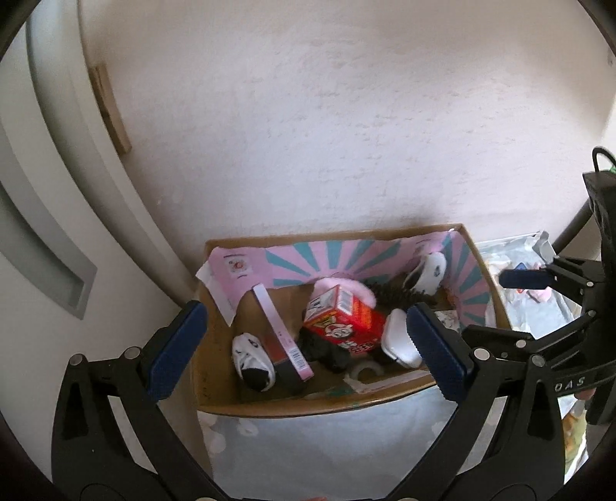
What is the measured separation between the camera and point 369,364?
0.270 metres

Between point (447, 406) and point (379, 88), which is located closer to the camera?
point (379, 88)

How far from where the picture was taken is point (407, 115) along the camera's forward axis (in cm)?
17.7

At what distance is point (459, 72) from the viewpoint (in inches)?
5.40

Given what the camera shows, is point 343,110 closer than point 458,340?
No

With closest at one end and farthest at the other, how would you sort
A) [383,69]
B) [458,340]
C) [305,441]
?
1. [458,340]
2. [383,69]
3. [305,441]

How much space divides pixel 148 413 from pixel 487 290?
33.0cm

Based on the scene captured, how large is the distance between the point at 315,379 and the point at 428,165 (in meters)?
0.284

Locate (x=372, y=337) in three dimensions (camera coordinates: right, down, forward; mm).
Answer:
(75, 103, 255)

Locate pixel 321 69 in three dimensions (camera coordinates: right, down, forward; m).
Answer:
(0.011, -0.138, 0.146)

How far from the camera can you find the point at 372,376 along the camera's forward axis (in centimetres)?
26.5

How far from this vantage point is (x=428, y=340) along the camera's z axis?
0.276 ft

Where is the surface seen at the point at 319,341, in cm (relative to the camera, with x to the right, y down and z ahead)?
(1.5, 11.3, 27.3)

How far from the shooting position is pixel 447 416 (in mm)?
256

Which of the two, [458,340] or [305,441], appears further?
[305,441]

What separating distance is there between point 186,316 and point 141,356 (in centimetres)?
3.0

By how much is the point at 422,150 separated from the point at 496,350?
0.194 meters

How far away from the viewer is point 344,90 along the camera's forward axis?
0.160m

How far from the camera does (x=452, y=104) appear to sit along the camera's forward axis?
165mm

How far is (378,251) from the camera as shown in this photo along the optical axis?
11.89 inches

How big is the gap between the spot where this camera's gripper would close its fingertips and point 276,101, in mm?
158

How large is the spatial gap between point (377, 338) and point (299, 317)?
111 millimetres

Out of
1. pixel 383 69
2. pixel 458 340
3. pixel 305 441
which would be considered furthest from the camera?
pixel 305 441

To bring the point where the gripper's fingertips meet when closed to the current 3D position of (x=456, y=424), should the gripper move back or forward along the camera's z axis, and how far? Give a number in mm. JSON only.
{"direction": "back", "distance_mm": 92}

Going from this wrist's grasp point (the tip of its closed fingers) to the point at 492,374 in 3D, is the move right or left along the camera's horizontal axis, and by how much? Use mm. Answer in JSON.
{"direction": "right", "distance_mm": 62}

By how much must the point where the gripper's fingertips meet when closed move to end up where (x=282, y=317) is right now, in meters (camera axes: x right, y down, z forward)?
(-0.034, 0.059, 0.182)

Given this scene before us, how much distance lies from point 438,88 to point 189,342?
262 millimetres
